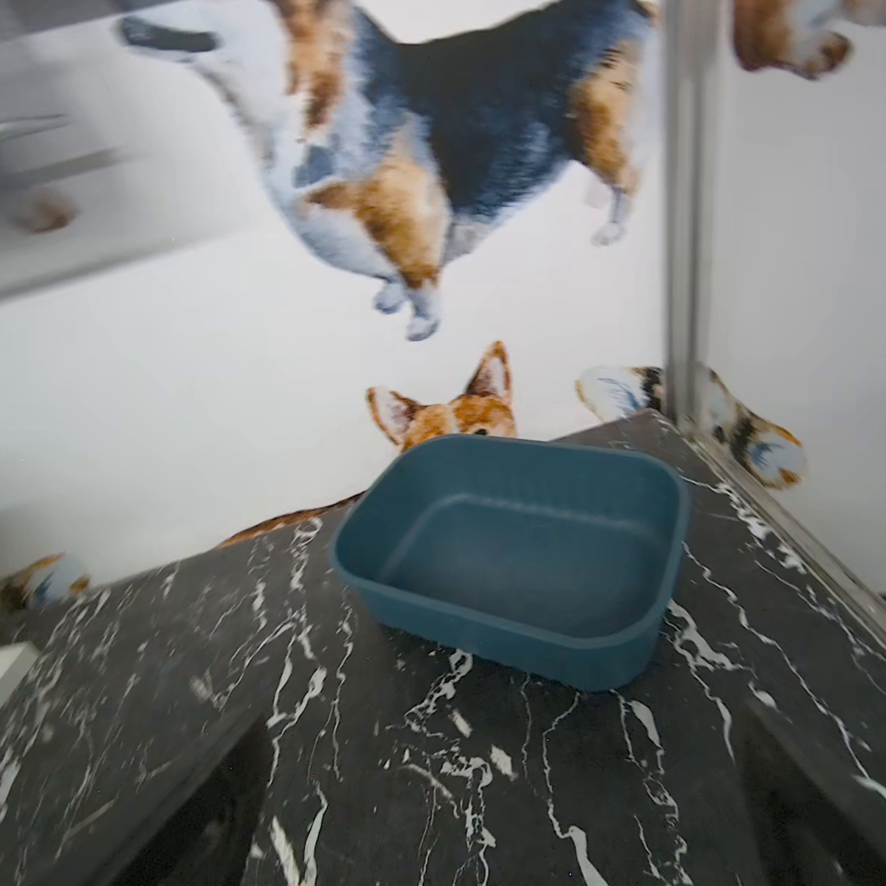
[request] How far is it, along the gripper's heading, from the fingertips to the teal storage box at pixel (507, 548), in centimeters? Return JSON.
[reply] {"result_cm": 27.5}
